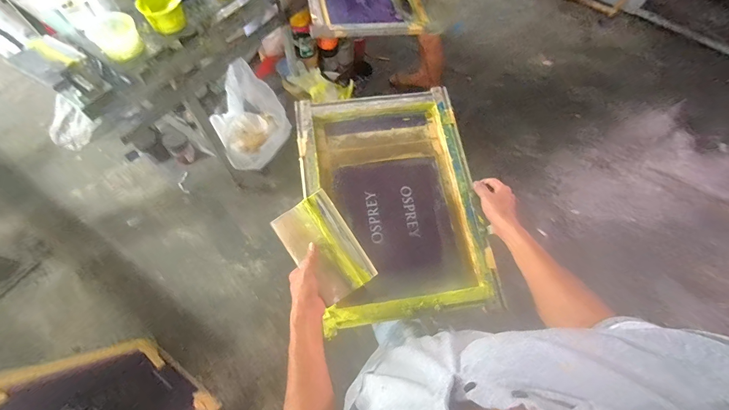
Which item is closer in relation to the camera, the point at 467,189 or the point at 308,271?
the point at 308,271

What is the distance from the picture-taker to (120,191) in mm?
1574

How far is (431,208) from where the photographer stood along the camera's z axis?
30.14 inches

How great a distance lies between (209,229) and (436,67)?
1.377 m

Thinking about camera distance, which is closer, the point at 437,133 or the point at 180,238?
the point at 437,133

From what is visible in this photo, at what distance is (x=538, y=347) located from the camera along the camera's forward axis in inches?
11.23

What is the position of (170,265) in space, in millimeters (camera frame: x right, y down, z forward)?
(-877, 272, 1456)

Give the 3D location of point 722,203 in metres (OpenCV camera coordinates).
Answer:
(1.864, -0.005, 1.676)

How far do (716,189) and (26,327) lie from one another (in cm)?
329.4

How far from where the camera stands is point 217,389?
126.3 cm

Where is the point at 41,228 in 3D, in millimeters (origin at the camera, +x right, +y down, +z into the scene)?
(-1455, 106, 1452)

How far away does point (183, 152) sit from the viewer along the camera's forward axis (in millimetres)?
1633

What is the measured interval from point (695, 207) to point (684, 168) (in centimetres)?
23.4

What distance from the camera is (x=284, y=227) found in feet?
2.031

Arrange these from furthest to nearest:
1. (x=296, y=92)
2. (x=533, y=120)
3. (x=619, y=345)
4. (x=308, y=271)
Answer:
1. (x=533, y=120)
2. (x=296, y=92)
3. (x=308, y=271)
4. (x=619, y=345)

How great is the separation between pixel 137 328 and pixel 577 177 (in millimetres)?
2232

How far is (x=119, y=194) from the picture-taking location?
1565mm

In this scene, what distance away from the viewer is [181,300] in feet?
4.596

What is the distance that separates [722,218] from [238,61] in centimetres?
248.6

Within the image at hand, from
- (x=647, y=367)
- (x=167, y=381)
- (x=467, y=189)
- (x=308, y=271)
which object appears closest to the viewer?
(x=647, y=367)

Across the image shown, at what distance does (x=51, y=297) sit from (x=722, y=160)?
3.357 m

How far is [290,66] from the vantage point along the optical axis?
1.376m

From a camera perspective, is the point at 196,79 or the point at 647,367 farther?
the point at 196,79
